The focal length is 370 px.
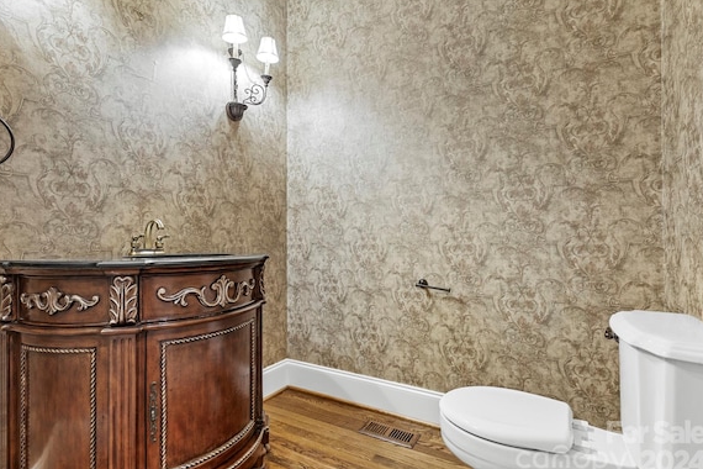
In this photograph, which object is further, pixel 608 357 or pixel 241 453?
pixel 608 357

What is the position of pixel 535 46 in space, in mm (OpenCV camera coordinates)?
(898, -919, 1828)

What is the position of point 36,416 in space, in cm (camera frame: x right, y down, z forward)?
(-100, 57, 114)

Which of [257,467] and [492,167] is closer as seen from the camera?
[257,467]

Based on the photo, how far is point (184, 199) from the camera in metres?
1.86

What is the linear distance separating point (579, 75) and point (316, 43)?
1.56 m

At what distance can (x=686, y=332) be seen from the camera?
3.61ft

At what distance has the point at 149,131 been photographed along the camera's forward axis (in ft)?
5.58

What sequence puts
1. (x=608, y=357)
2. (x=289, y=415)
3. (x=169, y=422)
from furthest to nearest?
(x=289, y=415), (x=608, y=357), (x=169, y=422)

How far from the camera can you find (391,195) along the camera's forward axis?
220cm

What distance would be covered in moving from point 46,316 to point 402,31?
7.10 feet

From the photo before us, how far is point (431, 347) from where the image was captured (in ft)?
6.92

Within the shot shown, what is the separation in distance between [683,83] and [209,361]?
2.02 m

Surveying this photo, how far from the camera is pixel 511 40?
188 cm

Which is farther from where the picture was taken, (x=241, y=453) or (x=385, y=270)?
(x=385, y=270)

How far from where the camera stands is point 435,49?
6.76 feet

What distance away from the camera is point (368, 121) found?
2.27 metres

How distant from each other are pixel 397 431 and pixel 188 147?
1.86 metres

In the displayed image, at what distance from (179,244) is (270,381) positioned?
1.10 metres

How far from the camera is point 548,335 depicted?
1832 millimetres

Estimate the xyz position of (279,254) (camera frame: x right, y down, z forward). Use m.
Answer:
(-0.49, 0.14, 2.50)

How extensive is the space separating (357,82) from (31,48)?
1585 mm

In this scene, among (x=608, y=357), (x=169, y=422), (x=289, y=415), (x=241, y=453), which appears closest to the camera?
(x=169, y=422)
